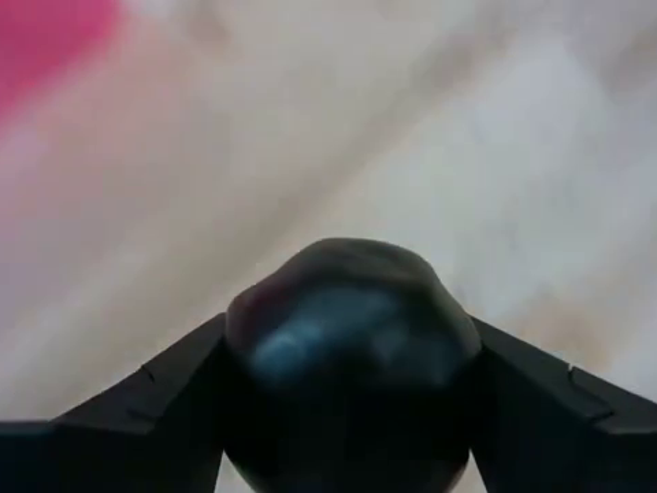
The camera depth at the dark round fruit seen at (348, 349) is 78 mm.
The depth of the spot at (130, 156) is 208 mm.
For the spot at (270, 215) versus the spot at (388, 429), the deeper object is the spot at (270, 215).
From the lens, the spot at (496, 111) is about 206 mm away.
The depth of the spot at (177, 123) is 208 mm.
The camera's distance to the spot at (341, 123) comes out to 207 mm.
